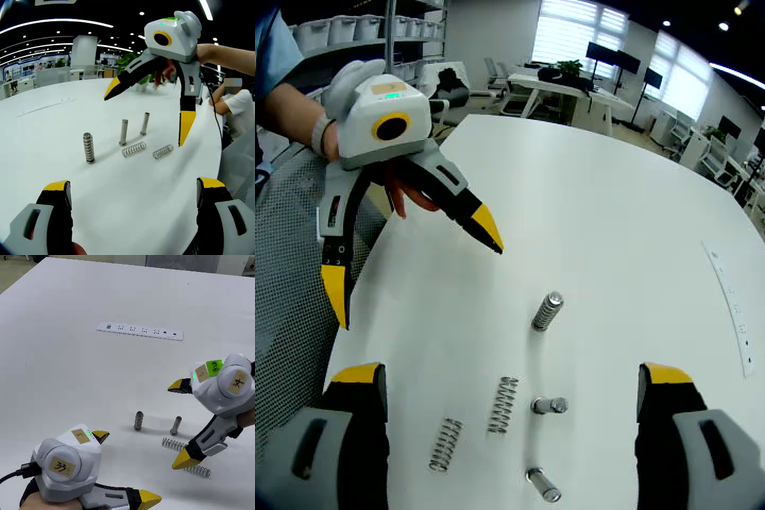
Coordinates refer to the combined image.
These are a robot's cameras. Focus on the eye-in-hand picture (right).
How far does the spot at x=548, y=187 lie from the point of view of this shot (millimetres)?
372
What's the spatial distance between the spot at x=548, y=129 and the spot at x=669, y=263 (millimetres)?
495
Say how far the spot at x=490, y=341 is from the spot at x=484, y=75. (Unit: millimetres)
3531
